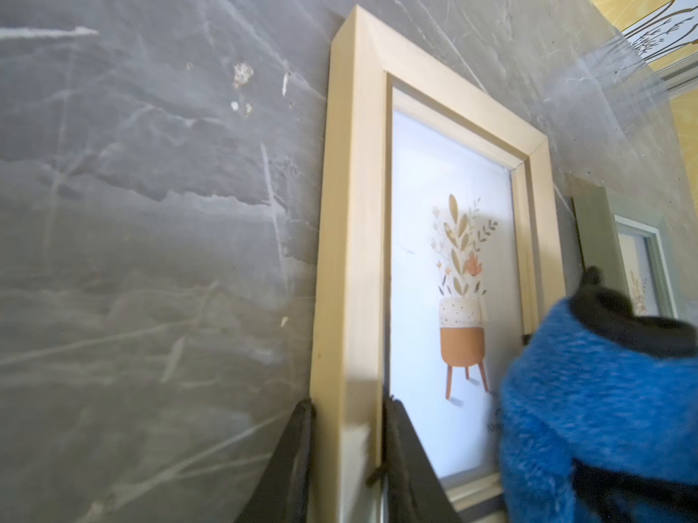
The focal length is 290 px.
Which one is more in the foreground, the surface at (122, 498) or the surface at (567, 488)?
a: the surface at (122, 498)
b: the surface at (567, 488)
a
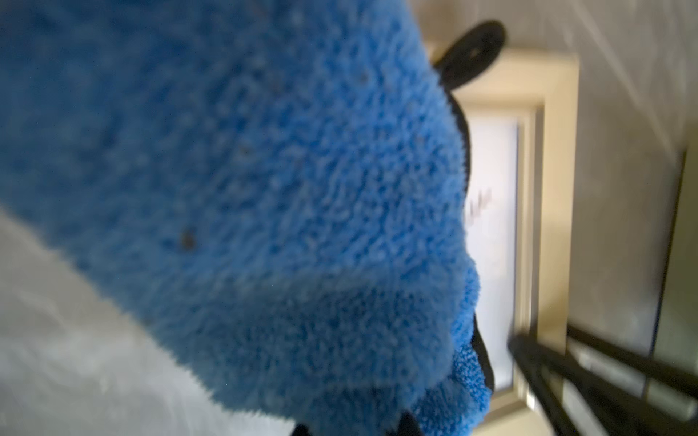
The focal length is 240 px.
Which one is more in the foreground, the surface at (121, 322) or the surface at (511, 286)?
a: the surface at (511, 286)
b: the surface at (121, 322)
b
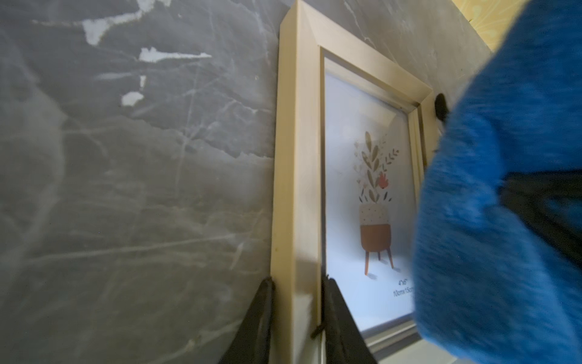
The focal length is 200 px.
Which one is more in the foreground, the surface at (382, 22) or the surface at (188, 194)?
a: the surface at (188, 194)
b: the surface at (382, 22)
a
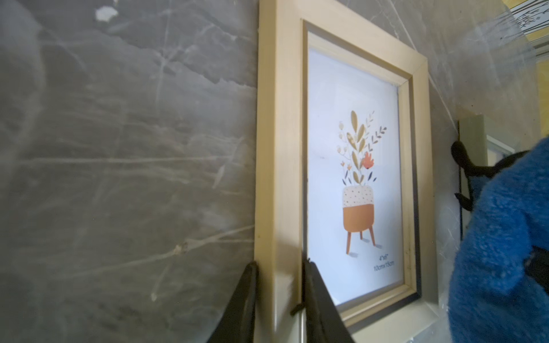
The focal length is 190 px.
Which one is more in the foreground, the surface at (342, 293) or the surface at (168, 55)?
a: the surface at (168, 55)
b: the surface at (342, 293)
a
